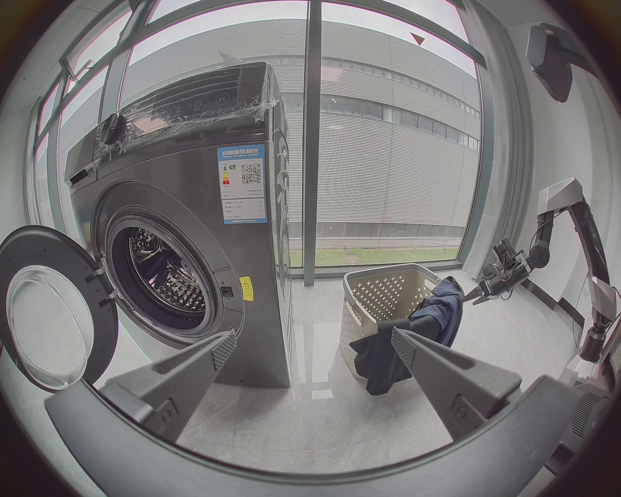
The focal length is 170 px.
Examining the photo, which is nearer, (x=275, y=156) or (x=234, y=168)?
(x=234, y=168)

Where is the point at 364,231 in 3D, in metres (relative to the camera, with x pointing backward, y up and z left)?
(-1.129, 0.112, -0.374)

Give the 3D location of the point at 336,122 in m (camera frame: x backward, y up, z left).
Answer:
(-0.828, 0.725, -0.154)

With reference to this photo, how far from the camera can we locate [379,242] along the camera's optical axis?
46.19 inches

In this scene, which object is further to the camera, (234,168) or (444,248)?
(444,248)

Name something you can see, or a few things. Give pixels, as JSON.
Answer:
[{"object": "drum", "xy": [162, 268]}, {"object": "round door", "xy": [52, 311]}]

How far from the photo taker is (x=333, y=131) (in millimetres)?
848

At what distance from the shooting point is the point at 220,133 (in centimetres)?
18.1

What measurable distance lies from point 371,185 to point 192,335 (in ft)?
3.732

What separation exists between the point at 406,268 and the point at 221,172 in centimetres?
70.2

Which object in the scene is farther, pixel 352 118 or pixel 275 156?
pixel 352 118

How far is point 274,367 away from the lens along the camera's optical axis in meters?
0.406

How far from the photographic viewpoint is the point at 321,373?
0.553 m

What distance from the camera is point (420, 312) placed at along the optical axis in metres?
0.451

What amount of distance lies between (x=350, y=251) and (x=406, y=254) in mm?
497

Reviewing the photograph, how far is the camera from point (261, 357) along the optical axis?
381 millimetres

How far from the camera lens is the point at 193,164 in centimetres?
19.4

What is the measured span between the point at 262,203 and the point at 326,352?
669mm
